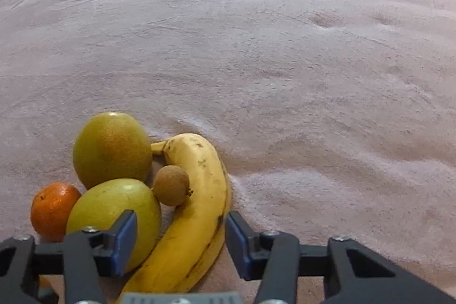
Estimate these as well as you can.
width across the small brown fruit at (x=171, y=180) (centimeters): 2.4
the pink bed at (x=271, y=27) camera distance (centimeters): 38.6
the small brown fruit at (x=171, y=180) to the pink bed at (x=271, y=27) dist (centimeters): 28.3
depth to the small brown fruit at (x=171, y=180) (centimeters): 20.0
